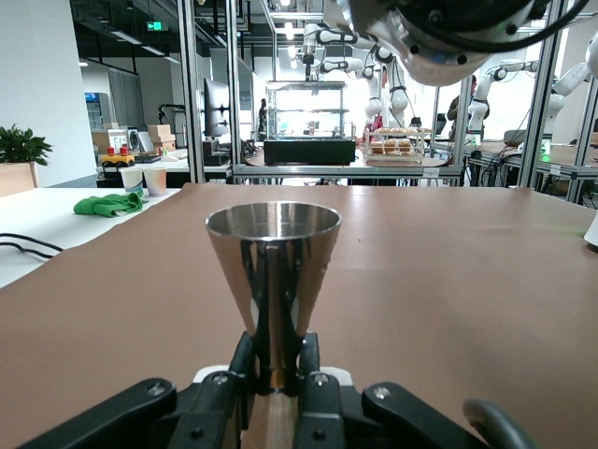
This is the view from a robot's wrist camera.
Operator: For this image, determine the depth of the point at 348,232. Roughly is fine.
Robot: Estimated at 76 cm.
Operator: what is the distance from camera to the point at 468,426 minus the distance to the point at 130,396
Roughly is fine.
Robot: About 17 cm.
Operator: What's the distance between the point at 348,232 and the point at 130,396? Roughly is fine.
Robot: ~68 cm
